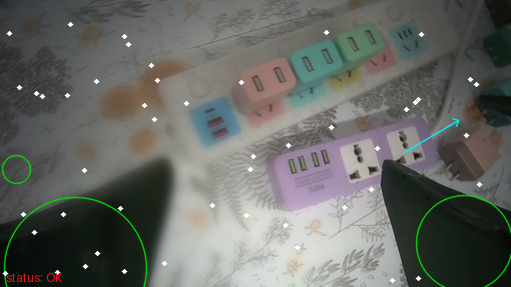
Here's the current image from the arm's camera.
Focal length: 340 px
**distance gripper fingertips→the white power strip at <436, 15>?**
11.6 in.

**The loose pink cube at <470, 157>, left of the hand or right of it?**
Right.

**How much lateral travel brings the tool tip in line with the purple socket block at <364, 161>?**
Right by 3.1 in.

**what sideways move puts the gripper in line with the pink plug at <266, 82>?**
Left by 0.3 in.

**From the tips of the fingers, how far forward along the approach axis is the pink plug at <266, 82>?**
3.9 in.

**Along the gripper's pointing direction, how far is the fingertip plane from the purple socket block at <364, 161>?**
3.5 in.

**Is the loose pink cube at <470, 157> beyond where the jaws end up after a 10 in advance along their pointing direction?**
Nope.

